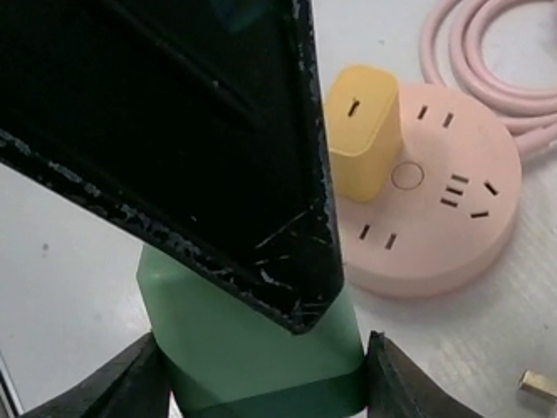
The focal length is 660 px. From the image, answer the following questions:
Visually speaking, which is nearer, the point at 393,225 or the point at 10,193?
the point at 393,225

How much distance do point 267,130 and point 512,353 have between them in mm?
225

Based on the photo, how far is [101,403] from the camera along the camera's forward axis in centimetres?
9.9

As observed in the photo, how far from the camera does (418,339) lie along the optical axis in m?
0.30

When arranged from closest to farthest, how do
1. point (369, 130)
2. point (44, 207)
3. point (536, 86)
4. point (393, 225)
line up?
point (369, 130)
point (393, 225)
point (536, 86)
point (44, 207)

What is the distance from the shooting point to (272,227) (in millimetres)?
105

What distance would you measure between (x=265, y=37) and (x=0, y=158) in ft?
0.13

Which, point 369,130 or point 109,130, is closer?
point 109,130

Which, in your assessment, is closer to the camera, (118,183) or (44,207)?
(118,183)

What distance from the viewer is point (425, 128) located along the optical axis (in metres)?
0.31

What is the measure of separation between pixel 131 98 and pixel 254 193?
0.076 ft

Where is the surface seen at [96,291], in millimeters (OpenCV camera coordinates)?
(-95, 43, 344)

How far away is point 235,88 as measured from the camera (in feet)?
0.32

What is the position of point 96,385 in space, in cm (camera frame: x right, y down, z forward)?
(-3.1, 3.0, 10.9)

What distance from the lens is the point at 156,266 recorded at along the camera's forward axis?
127 millimetres

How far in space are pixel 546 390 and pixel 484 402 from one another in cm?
2.8

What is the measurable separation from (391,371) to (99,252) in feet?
0.87

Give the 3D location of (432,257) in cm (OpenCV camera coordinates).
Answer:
(6.6, 2.1, 28.3)

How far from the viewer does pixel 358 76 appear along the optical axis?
279 mm

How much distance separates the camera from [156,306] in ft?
0.41

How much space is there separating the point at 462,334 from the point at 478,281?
1.06 inches

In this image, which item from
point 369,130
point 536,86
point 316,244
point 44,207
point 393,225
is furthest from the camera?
point 44,207

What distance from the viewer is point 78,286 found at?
1.142 feet
